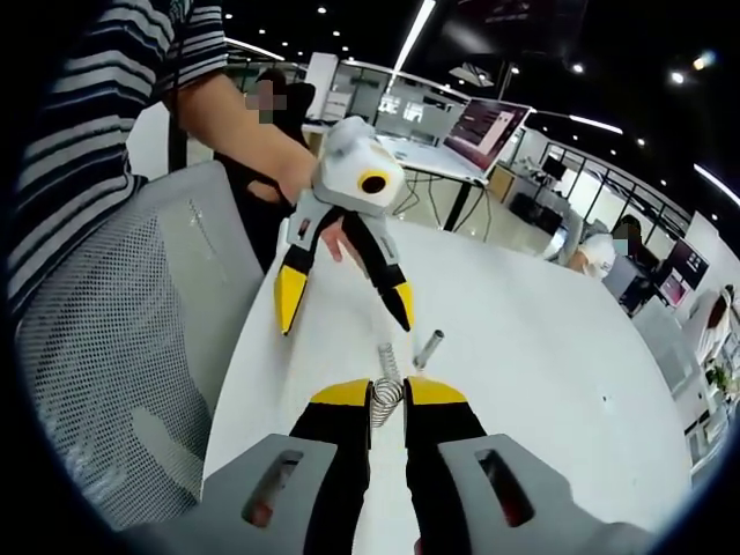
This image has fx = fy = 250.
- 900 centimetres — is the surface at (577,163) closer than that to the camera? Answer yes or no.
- yes
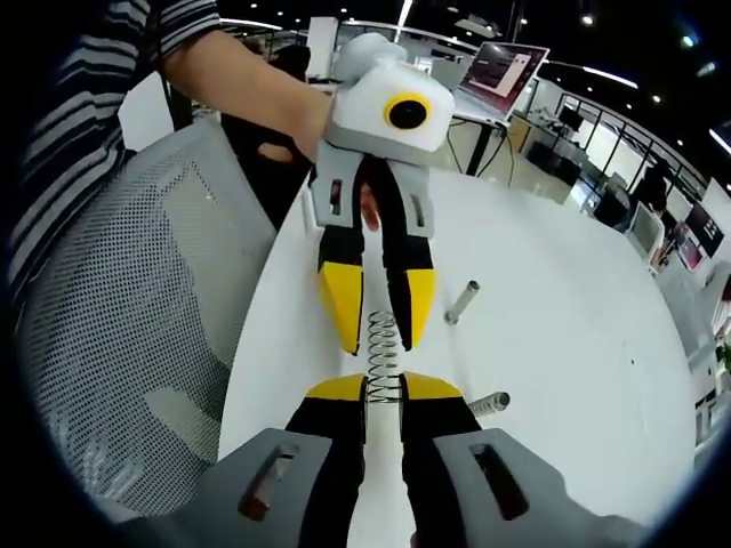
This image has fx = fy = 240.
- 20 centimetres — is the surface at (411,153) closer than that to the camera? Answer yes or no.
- yes
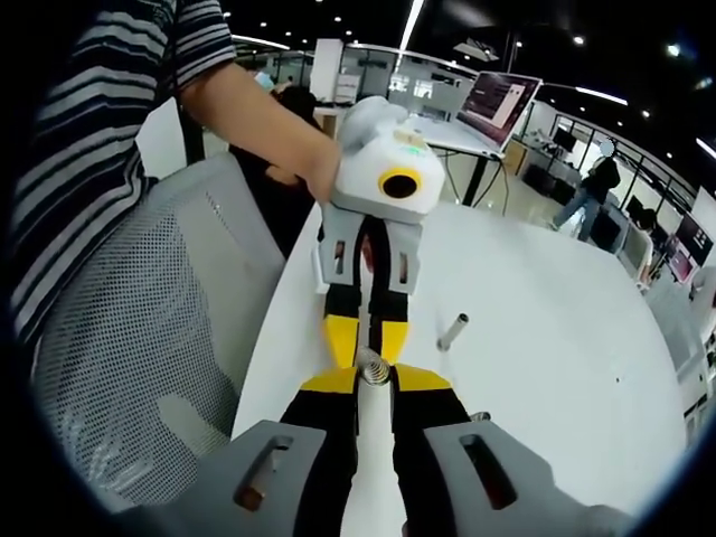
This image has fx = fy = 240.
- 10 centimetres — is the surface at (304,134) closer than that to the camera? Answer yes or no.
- no
